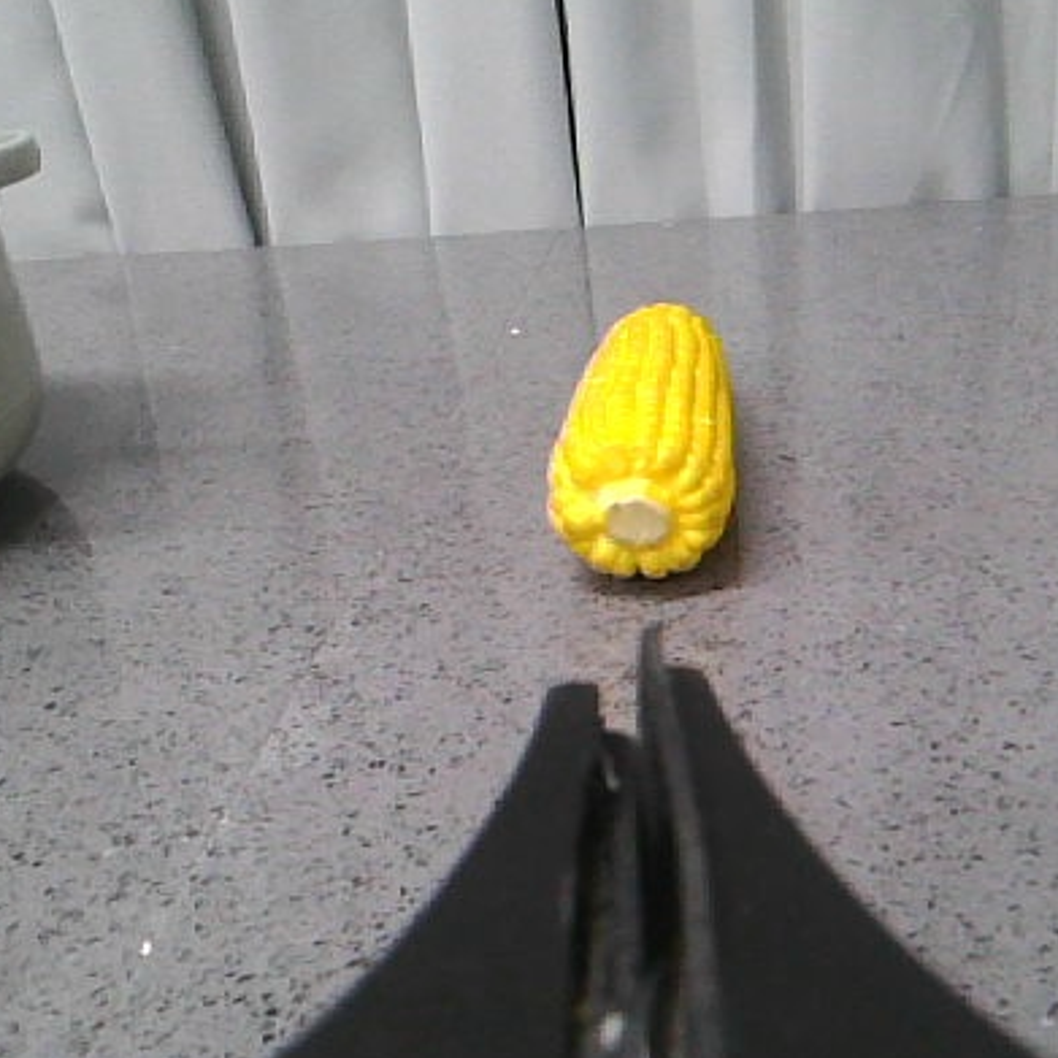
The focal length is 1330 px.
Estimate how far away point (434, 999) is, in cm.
6.9
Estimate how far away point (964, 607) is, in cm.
33.9
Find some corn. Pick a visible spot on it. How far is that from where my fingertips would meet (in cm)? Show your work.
Where the fingertips would meet: pixel (639, 780), depth ≈ 11.7 cm
Corn: pixel (642, 472), depth ≈ 34.8 cm
Ahead = object depth - fingertip depth = 34.8 - 11.7 = 23.1 cm
Right of the fingertips ≈ 0.7 cm
Down from the fingertips ≈ -1.7 cm
Distance = √(ahead² + right² + down²) = √(23.1² + 0.7² + (-1.7)²) = 23.2 cm
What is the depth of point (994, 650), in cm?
31.9
